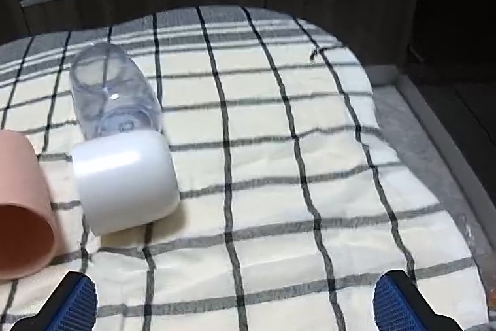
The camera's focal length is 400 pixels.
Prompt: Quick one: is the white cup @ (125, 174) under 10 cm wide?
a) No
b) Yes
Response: b

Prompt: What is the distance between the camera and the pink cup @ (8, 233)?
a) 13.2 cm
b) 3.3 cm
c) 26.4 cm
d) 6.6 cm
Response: c

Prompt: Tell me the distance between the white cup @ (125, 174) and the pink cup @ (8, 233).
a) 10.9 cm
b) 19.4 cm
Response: a

